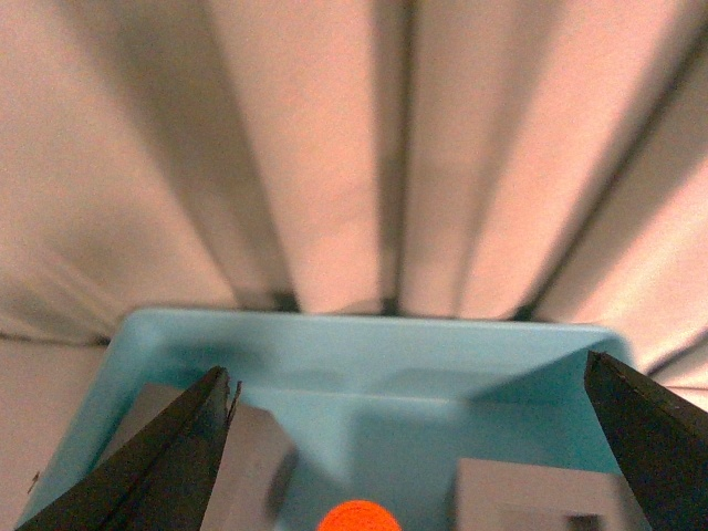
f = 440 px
Question: How much more must the gripper move forward for its fingers to be level with the box at pixel (x=382, y=401)? (in meters)
Answer: 0.17 meters

Question: In the gripper's frame, where vertically is the box at pixel (x=382, y=401) compared with the gripper's line of pointing? (in meters)
Answer: 0.19 meters down

